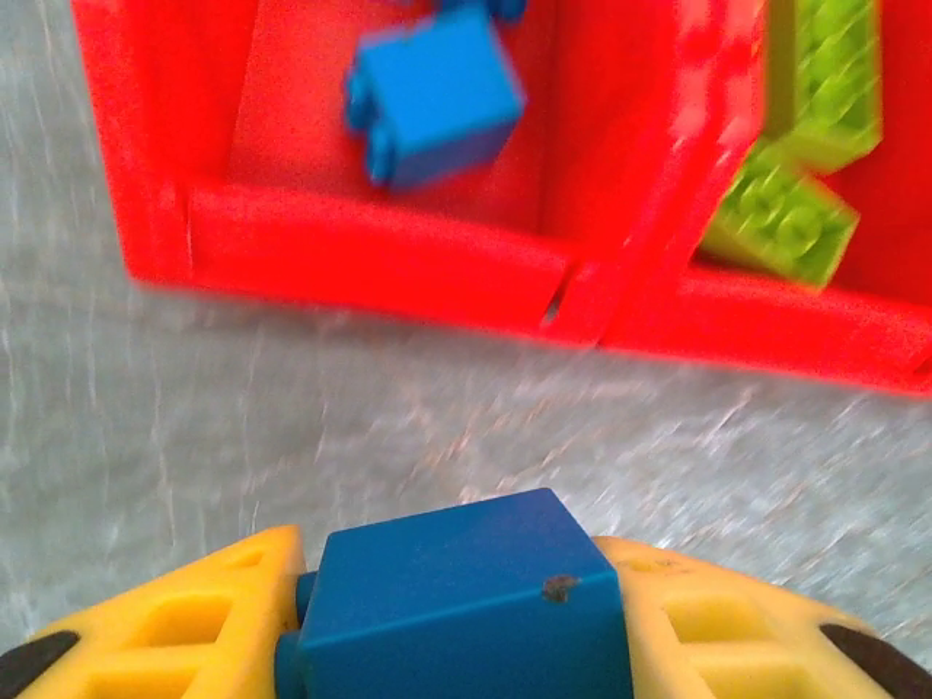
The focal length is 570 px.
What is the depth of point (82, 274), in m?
0.159
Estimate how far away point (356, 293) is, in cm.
14.2
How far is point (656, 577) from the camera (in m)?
0.073
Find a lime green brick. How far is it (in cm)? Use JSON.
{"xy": [781, 224], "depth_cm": 18.2}
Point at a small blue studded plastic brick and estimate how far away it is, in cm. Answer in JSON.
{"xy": [434, 98], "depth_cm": 15.2}
